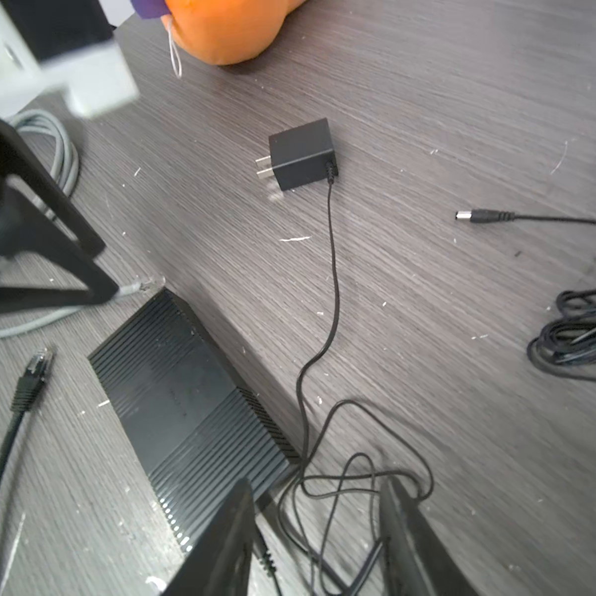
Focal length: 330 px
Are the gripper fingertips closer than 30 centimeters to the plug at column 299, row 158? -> yes
